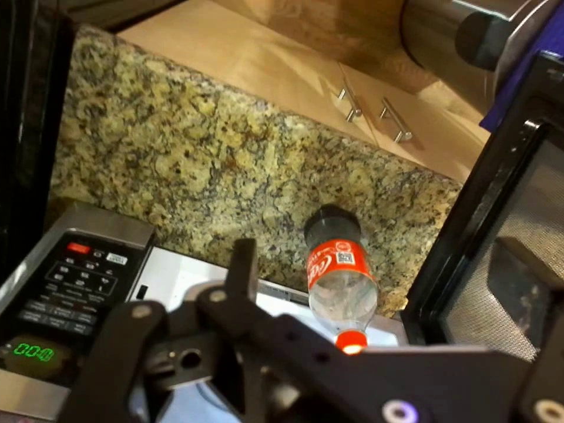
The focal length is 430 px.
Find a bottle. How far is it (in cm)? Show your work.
Position in the image: (340, 276)
Edges: (307, 281), (371, 275)
Size in the image = sqrt((371 - 307)**2 + (281 - 275)**2) = 64 px
True size ~ 6.8 cm
Distance from the camera = focal length * true size / size in the image = 430 * 6.8 / 64 = 45.7 cm
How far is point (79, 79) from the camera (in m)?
0.465
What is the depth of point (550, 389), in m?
0.074
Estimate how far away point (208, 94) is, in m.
0.481
